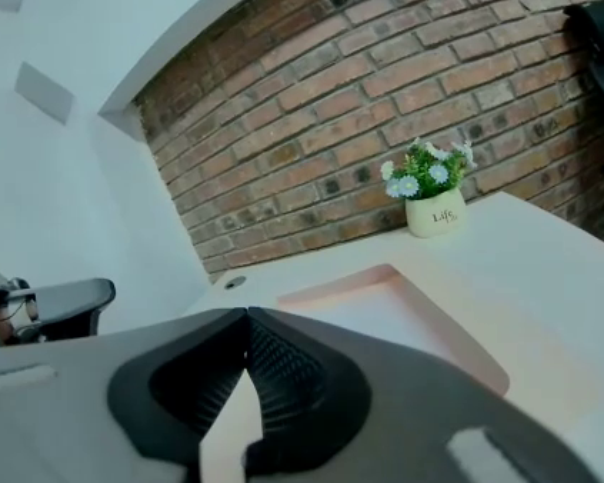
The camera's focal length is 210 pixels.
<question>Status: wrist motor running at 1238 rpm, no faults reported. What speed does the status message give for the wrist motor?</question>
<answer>The wrist motor is running at 1238 rpm.</answer>
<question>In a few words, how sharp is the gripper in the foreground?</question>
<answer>Blurry and out of focus</answer>
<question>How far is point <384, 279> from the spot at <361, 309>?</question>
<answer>2.5 inches</answer>
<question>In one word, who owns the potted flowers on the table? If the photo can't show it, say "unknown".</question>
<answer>Unknown</answer>
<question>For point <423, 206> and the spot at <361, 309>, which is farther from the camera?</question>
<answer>point <423, 206></answer>
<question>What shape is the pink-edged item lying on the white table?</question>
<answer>It is a rectangle with rounded corners.</answer>
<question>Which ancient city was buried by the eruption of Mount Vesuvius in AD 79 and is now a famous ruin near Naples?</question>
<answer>Pompeii was buried by the eruption of Mount Vesuvius.</answer>
